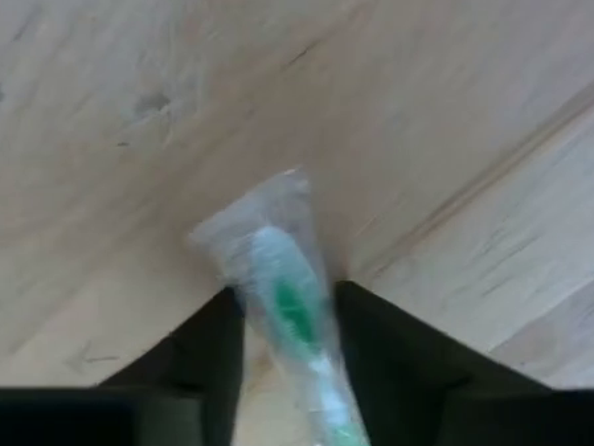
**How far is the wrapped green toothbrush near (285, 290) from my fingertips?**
0.5 in.

